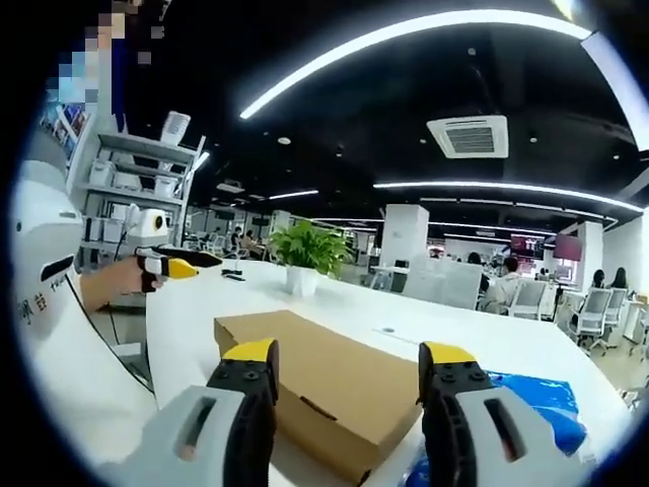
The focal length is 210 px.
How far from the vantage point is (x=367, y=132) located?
2786 mm

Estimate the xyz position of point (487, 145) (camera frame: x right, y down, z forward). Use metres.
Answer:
(1.807, -1.273, 2.001)

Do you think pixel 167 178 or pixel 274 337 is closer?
pixel 274 337

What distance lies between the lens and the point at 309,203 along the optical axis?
5748mm

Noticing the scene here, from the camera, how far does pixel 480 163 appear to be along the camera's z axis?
2794 millimetres

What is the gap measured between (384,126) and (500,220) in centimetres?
451.6

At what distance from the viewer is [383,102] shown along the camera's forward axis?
2.11 metres

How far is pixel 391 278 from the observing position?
438.1cm

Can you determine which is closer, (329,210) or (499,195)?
(499,195)

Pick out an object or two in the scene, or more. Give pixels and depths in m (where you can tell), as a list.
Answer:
- crumpled blue plastic bag (550, 397)
- shoe box (325, 380): 0.181 m
- table (447, 330): 0.632 m
- potted plant (304, 253): 0.864 m

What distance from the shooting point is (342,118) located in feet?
8.36

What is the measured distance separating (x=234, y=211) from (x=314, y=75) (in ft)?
15.21

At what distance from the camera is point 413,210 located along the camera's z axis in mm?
5129

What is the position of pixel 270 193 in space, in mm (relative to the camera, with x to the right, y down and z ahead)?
(-2035, -1519, 5641)

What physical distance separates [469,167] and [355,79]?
2.43 m

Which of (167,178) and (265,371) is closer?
(265,371)

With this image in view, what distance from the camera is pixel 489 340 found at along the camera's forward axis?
0.52 metres

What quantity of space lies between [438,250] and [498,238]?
1.83 meters
